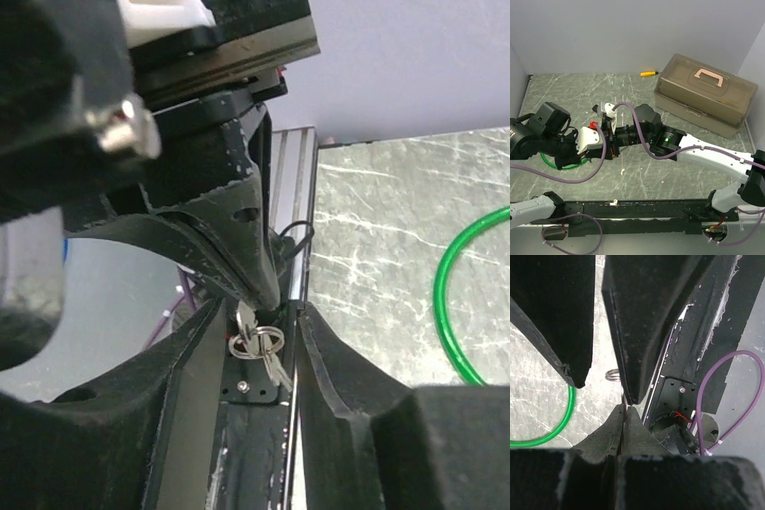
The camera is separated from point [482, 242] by 486 millimeters.
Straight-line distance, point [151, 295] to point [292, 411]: 233 millimeters.
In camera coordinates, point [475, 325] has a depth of 439 millimeters.
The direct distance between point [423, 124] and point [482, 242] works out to 212 millimeters.
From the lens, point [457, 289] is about 465 millimeters away.
